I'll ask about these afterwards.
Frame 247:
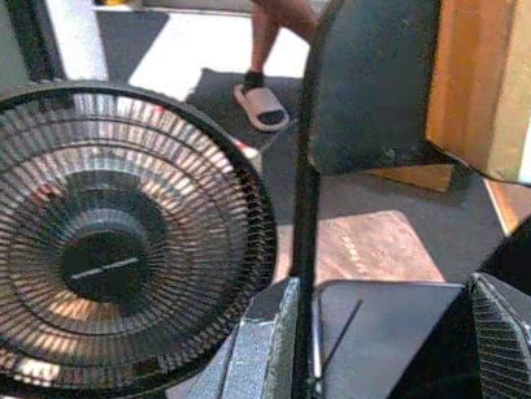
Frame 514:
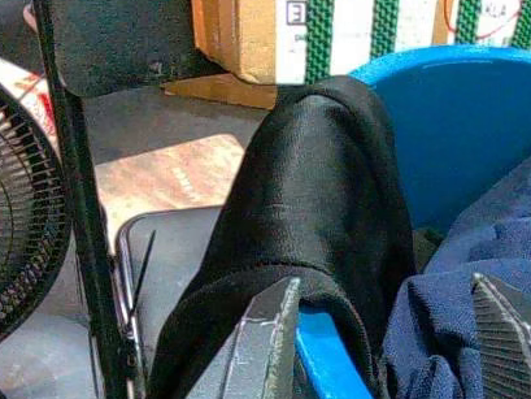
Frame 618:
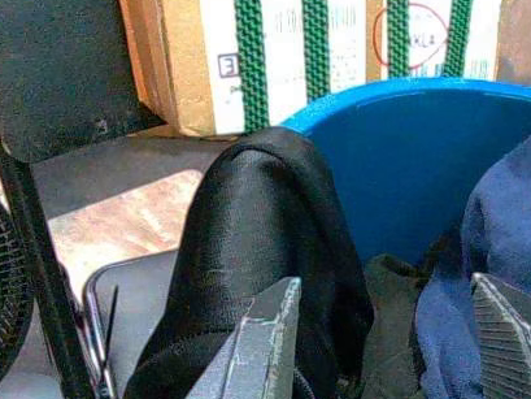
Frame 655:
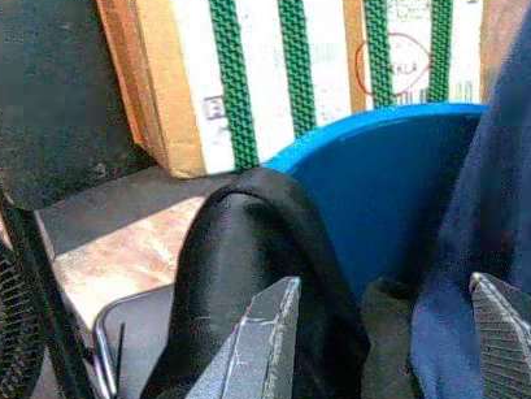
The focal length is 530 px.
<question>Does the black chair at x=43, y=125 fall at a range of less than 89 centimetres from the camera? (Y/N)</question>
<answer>Y</answer>
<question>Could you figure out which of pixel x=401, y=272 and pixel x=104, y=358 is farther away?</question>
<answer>pixel x=104, y=358</answer>
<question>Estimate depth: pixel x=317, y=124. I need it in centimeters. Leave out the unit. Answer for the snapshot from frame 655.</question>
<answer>33.4</answer>
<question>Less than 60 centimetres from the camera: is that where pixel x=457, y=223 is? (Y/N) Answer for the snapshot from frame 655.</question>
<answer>Y</answer>
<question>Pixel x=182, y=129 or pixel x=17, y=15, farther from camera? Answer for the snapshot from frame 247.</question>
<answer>pixel x=17, y=15</answer>
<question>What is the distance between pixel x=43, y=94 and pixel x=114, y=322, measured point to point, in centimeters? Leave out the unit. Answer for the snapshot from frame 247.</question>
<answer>22.5</answer>
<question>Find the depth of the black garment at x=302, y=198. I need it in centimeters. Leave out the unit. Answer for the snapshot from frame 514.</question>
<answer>18.0</answer>
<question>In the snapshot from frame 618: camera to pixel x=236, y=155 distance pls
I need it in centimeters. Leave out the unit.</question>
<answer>23.0</answer>
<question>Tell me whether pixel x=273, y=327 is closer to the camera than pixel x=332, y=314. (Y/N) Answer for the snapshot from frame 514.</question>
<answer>Y</answer>
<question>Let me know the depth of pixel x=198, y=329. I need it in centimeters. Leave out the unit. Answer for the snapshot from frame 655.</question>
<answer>18.5</answer>
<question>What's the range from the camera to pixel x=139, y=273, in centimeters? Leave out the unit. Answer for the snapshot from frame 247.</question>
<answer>51.3</answer>
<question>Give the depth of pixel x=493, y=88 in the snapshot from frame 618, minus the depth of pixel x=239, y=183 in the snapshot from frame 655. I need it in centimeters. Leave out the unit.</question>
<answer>7.8</answer>
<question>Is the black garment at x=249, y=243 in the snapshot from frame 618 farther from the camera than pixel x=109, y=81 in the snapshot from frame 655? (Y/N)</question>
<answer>N</answer>
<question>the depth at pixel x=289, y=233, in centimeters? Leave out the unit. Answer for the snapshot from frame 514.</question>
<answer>16.4</answer>
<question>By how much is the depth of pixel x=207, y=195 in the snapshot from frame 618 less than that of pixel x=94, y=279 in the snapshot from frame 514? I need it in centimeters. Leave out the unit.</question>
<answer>19.5</answer>
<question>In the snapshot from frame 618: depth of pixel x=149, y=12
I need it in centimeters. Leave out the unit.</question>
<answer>29.9</answer>
